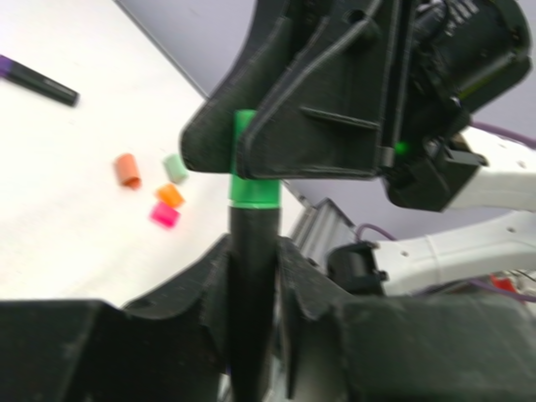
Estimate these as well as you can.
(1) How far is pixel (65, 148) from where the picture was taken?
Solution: 386 mm
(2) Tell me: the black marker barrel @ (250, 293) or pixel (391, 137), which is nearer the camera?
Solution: the black marker barrel @ (250, 293)
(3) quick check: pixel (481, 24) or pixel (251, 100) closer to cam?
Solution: pixel (251, 100)
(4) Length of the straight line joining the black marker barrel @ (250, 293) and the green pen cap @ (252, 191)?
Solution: 36 mm
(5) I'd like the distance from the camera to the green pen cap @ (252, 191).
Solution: 112 mm
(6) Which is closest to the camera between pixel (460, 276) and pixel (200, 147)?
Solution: pixel (200, 147)
